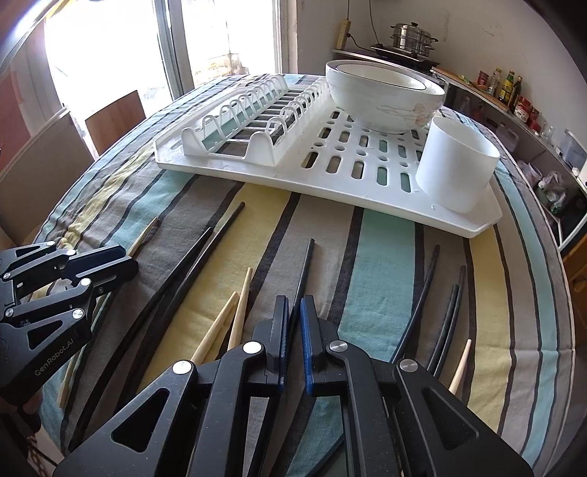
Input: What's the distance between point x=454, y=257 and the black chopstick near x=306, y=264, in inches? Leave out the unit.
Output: 4.7
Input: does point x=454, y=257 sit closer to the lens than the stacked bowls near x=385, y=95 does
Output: yes
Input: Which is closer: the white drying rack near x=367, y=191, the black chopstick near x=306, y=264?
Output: black chopstick
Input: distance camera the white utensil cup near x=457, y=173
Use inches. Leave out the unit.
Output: 5.2
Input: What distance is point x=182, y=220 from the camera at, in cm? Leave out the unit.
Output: 16.9
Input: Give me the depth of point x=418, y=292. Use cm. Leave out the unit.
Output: 13.1
